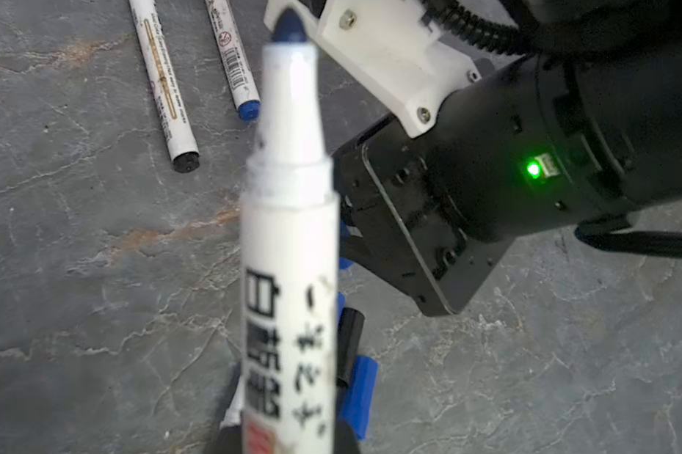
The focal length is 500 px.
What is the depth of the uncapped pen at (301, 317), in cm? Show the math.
Actual span ≈ 1.2 cm
Endpoints: (243, 317), (337, 318)
Span in pixels = √((337 - 243)² + (318 - 317)²) = 94 px
Distance = focal length × actual span / span in pixels = 500 × 1.2 / 94 = 6.4 cm
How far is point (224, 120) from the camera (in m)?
0.28
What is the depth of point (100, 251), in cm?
22.4
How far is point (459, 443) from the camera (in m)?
0.26
